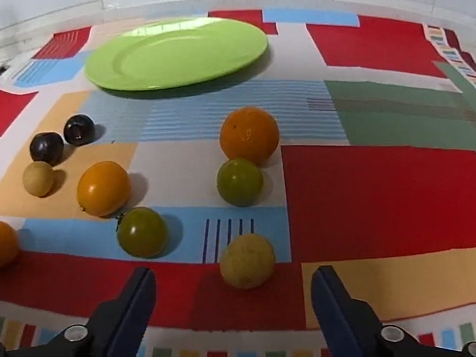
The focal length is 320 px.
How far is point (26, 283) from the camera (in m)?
0.16
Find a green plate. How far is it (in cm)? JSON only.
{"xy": [170, 54], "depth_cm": 36.0}
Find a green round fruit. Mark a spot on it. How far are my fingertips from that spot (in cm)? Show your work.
Where the fingertips would meet: at (236, 273), depth ≈ 12.9 cm
Green round fruit: at (238, 177), depth ≈ 18.5 cm
Forward = object depth - fingertip depth = 18.5 - 12.9 = 5.6 cm
Right of the fingertips ≈ 0.2 cm
Down from the fingertips ≈ -4.2 cm
Distance = √(forward² + right² + down²) = √(5.6² + 0.2² + (-4.2)²) = 7.0 cm
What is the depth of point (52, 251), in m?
0.18
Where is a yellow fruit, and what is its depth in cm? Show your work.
Location: (247, 260)
Edge pixels: (219, 266), (274, 256)
Span in pixels = √((274 - 219)² + (266 - 256)²) = 56 px
Actual span ≈ 2.7 cm
Depth = focal length × actual span / span in pixels = 320 × 2.7 / 56 = 15.4 cm
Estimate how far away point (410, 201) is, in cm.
19.2
